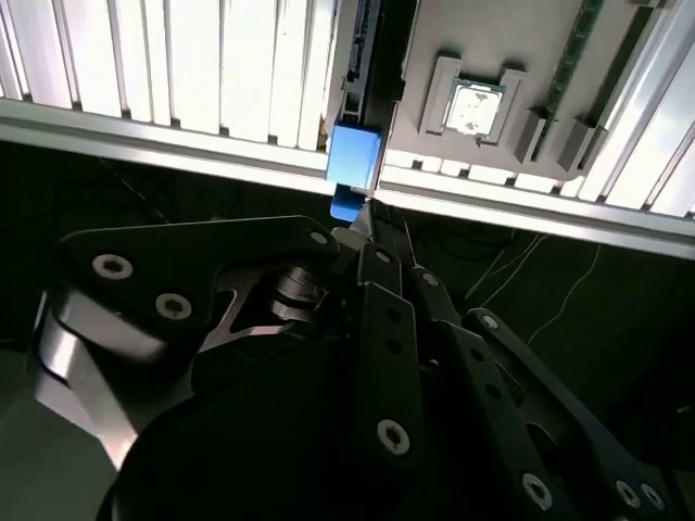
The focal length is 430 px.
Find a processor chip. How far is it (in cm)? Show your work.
Position in the image: (474, 103)
Endpoints: (468, 133), (479, 83)
Size in the image = √((479 - 468)² + (133 - 83)²) = 51 px
Actual size ≈ 3.4 cm
Distance = focal length · actual size / size in the image = 430 · 3.4 / 51 = 28.7 cm
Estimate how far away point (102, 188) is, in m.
1.318
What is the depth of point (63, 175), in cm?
130.5
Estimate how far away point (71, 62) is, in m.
0.324
